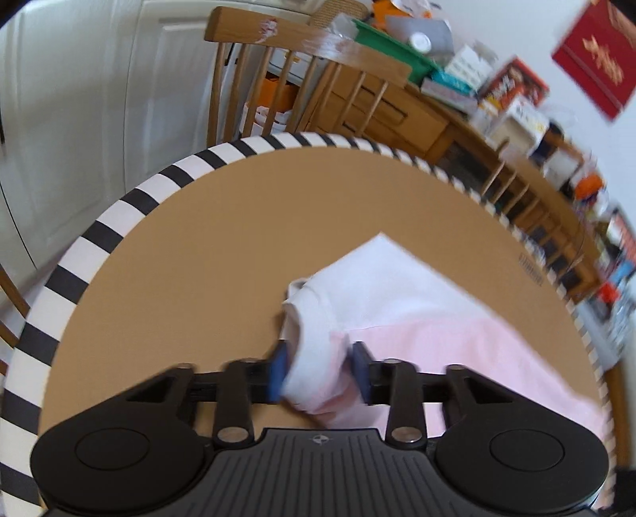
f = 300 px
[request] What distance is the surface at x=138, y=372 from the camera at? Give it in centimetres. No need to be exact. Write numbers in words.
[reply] Fifteen centimetres
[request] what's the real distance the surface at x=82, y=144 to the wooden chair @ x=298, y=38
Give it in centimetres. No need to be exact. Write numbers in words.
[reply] Sixty-three centimetres
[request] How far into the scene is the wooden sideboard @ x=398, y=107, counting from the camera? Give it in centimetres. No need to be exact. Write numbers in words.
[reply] Seventy-four centimetres
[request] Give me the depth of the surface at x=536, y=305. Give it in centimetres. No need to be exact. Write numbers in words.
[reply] Thirty-nine centimetres
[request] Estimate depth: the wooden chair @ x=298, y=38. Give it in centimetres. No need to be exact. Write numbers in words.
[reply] Forty-one centimetres
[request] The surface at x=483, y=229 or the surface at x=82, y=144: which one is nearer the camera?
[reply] The surface at x=483, y=229
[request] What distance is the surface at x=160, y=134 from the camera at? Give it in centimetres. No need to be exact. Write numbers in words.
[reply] Eighty-one centimetres
